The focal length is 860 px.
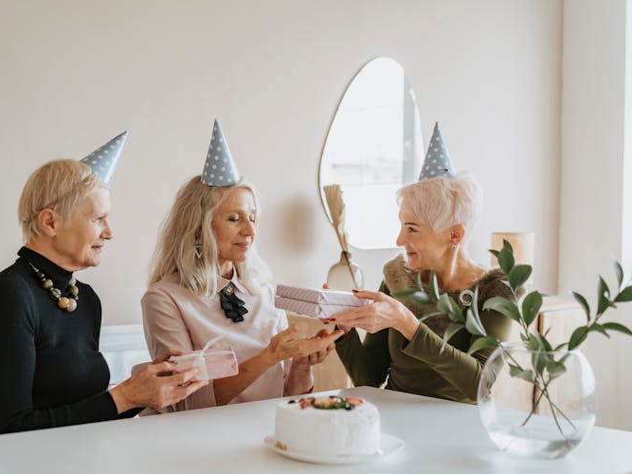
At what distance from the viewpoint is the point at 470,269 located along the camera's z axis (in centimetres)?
250

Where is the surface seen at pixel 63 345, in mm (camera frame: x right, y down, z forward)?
(-607, 260, 2063)

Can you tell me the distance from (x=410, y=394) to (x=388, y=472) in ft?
2.25

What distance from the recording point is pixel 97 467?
58.0 inches

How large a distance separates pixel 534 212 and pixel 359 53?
153 centimetres

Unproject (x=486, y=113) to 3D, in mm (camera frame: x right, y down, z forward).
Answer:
(904, -656, 4590)

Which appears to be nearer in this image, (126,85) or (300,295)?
(300,295)

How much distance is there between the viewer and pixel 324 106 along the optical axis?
3.87 metres

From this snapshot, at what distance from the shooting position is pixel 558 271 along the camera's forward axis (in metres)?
4.99

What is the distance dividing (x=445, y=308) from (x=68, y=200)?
1054mm

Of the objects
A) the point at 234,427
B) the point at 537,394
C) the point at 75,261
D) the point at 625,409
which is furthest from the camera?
the point at 625,409

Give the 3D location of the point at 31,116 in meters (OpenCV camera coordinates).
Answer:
(-0.99, -0.42, 3.00)

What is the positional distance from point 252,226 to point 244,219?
0.03 meters

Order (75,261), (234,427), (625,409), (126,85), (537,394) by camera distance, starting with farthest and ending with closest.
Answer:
(625,409) → (126,85) → (75,261) → (234,427) → (537,394)

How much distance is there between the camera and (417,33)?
4.23 m

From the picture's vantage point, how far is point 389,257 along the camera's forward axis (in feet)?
13.6

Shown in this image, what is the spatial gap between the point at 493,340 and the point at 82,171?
3.75 feet

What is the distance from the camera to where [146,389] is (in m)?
1.92

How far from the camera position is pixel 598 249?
475 centimetres

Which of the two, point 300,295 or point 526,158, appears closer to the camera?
point 300,295

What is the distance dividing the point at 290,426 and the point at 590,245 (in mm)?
3624

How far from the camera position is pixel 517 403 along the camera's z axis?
158 centimetres

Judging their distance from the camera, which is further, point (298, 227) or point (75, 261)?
point (298, 227)
